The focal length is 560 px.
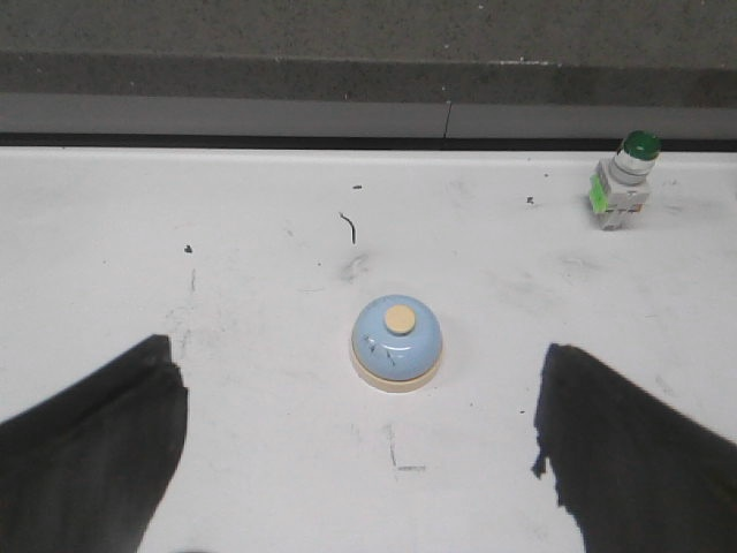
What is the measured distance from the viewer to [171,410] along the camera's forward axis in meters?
0.096

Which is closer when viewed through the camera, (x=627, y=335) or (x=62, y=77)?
(x=627, y=335)

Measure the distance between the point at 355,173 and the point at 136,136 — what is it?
196 millimetres

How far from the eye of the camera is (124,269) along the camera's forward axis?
419mm

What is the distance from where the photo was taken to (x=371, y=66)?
1.415 ft

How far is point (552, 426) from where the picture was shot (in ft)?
0.327

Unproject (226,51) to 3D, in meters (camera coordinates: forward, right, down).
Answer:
(0.426, -0.107, -0.150)

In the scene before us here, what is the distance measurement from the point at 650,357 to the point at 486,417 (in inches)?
4.95

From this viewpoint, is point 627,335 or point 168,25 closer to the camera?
point 627,335

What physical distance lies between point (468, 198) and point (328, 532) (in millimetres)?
276

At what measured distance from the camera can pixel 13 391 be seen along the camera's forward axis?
0.360 meters

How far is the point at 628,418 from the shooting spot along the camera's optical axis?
0.081 metres

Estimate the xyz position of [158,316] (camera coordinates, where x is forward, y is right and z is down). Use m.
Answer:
(0.396, -0.147, 0.046)

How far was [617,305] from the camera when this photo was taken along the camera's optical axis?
16.38 inches

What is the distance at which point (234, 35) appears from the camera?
1.444 ft

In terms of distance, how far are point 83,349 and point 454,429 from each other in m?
0.249

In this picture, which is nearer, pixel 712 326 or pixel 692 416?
pixel 692 416

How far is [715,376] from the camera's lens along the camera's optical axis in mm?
384

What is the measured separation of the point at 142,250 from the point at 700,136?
0.491 m

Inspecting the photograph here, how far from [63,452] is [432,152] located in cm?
46.1

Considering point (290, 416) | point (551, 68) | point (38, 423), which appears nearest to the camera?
point (38, 423)

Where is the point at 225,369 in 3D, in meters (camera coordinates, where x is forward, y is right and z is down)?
(0.374, -0.095, 0.078)

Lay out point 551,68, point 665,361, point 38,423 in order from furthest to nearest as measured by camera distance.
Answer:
point 551,68
point 665,361
point 38,423
